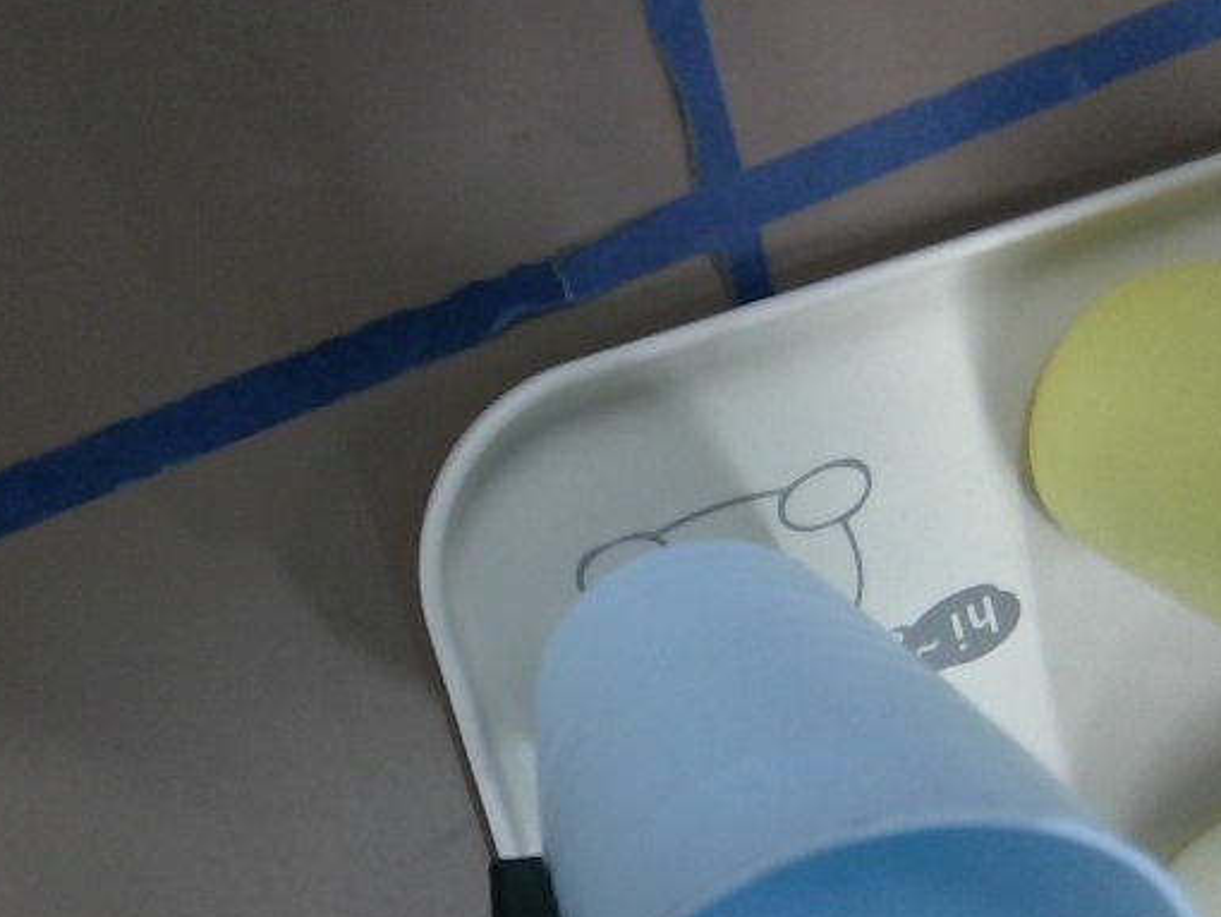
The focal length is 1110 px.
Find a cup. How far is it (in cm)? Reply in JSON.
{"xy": [786, 820], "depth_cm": 12.0}
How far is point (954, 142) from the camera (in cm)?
19.2
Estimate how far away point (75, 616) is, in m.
0.177
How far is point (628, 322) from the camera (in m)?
0.186
